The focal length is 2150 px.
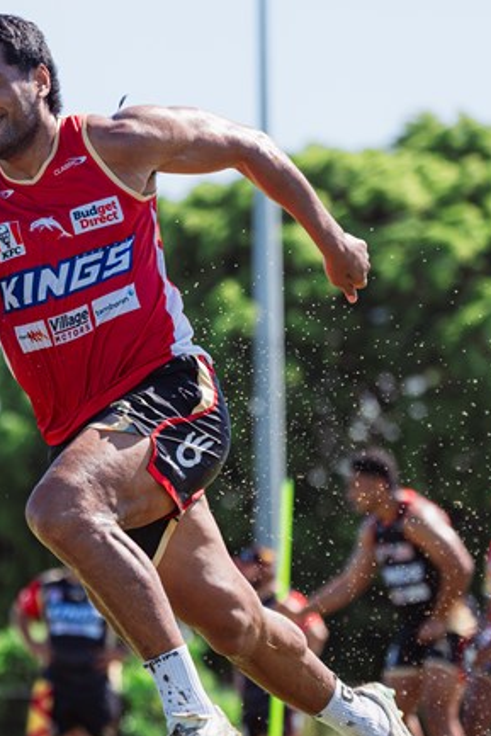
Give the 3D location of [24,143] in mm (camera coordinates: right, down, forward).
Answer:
(-684, -694, 6687)

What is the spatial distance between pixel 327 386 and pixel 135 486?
26.0 metres

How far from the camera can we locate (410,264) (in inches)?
1304

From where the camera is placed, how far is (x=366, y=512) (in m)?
13.0

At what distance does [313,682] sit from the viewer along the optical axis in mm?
6754

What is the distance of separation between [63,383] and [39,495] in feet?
1.61

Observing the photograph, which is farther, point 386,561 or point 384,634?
point 384,634

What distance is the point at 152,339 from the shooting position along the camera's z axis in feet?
21.7

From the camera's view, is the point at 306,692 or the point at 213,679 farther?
the point at 213,679

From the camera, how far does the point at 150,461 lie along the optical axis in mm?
6310

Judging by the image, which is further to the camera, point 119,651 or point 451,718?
point 119,651

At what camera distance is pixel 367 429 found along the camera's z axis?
99.1 ft

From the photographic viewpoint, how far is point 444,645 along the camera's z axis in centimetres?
1280

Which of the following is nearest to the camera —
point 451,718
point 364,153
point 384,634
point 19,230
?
point 19,230

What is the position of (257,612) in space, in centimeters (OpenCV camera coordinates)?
(4, 75, 657)

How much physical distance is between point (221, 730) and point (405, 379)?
25.4m

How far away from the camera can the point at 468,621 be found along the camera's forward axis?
523 inches

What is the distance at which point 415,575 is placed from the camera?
12.8m

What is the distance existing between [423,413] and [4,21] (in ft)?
77.6

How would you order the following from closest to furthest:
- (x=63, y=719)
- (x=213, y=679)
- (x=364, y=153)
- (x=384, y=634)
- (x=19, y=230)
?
(x=19, y=230) < (x=63, y=719) < (x=213, y=679) < (x=384, y=634) < (x=364, y=153)

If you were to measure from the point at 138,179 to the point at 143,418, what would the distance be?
2.61 feet

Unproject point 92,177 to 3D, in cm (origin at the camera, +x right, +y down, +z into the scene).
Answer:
(-47, -59, 665)

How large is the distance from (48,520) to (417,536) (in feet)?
22.2
